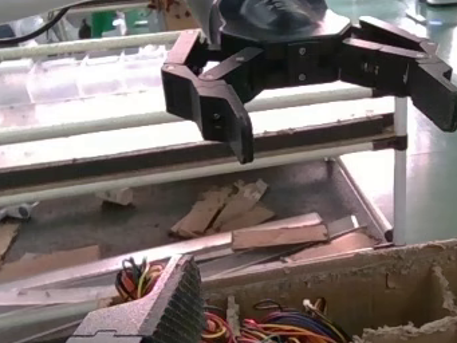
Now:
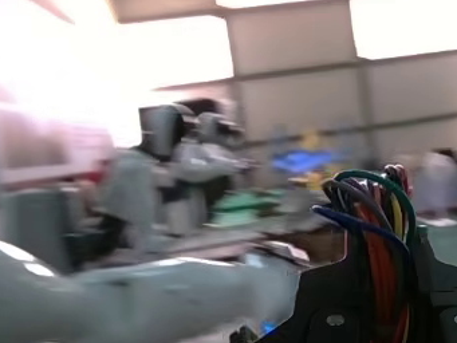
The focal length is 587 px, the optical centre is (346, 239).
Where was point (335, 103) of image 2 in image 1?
out of view
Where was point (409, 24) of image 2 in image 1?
out of view
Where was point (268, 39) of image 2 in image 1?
out of view
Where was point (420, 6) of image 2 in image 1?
out of view
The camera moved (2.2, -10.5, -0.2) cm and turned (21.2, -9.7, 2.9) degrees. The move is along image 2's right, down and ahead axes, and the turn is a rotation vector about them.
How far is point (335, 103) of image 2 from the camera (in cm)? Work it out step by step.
In image 1: out of view, so can't triangulate
Depth by eye ≈ 737.4 cm
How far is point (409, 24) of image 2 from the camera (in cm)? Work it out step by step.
In image 1: out of view, so can't triangulate
Depth by eye ≈ 723.5 cm
